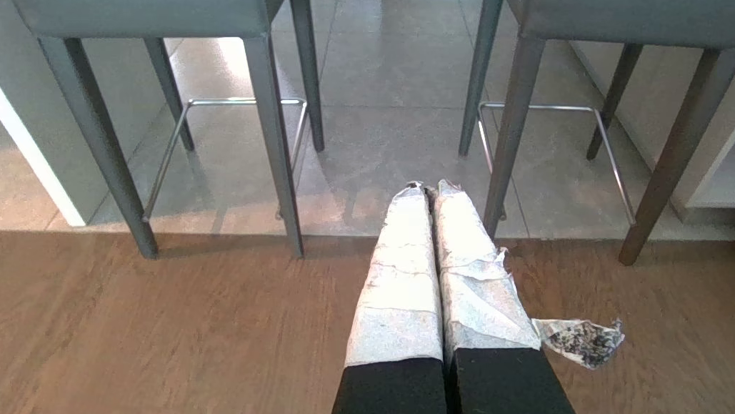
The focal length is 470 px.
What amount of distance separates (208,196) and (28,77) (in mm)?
443

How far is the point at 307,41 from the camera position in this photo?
3.677 ft

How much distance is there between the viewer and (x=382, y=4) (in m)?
2.15

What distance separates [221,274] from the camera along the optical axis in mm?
1044

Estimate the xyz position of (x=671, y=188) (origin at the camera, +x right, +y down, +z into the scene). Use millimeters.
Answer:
(609, -37, 898)

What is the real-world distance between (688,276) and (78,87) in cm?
128.4

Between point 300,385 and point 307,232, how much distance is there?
389 mm

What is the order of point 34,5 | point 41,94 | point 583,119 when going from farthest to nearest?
point 583,119 > point 41,94 > point 34,5

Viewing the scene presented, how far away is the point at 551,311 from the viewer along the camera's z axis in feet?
3.17

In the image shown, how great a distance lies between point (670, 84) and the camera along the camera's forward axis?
1.14 metres

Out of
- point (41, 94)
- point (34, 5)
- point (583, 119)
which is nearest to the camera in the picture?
point (34, 5)

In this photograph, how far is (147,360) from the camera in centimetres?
89.7

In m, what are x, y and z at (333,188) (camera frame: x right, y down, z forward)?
(-0.089, -0.048, 1.251)

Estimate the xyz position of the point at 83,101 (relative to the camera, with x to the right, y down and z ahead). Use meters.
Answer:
(-0.477, -0.176, 0.803)

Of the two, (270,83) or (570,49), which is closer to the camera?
(270,83)

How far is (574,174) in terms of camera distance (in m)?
1.28

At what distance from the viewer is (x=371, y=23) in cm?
201.5

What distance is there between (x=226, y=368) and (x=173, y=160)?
696 mm

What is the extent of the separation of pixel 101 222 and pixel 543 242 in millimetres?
1085

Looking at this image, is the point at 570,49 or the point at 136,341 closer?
the point at 136,341

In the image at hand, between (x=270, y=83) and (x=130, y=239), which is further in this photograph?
(x=130, y=239)

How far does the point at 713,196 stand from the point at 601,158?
0.34 m

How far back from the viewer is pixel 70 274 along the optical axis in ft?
3.44
